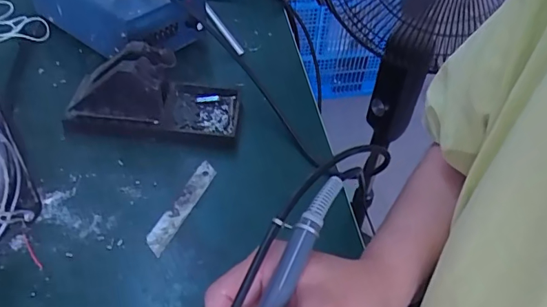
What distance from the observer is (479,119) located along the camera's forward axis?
11.70 inches

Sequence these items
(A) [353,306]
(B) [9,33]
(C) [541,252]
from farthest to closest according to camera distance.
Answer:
1. (B) [9,33]
2. (A) [353,306]
3. (C) [541,252]

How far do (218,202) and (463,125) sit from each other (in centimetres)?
20.8

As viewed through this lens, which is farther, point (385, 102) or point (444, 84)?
point (385, 102)

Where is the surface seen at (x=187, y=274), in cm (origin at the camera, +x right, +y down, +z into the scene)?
(-6.3, 8.9, 35.1)

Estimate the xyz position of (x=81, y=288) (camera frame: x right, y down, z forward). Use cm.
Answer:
(-13.6, 9.6, 33.6)

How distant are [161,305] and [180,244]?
0.052 metres

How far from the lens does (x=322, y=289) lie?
24.9 cm

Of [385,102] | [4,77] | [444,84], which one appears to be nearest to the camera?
[444,84]

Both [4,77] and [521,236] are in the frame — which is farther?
[4,77]

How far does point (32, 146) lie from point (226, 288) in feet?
0.880

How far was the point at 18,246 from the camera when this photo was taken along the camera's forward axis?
353mm

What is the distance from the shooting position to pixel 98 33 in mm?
499

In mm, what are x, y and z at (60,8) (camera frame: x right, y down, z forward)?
(-237, -162, 529)

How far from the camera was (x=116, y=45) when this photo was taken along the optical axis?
48.5 centimetres

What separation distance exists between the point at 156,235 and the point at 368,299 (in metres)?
0.185

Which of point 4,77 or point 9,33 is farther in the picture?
point 9,33

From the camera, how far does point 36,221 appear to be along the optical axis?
0.372 metres

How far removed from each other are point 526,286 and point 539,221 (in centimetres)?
3.1

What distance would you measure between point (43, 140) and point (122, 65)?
4.10 inches

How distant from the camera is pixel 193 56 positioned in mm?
537

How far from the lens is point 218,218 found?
0.400 m

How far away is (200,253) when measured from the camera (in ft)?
1.202
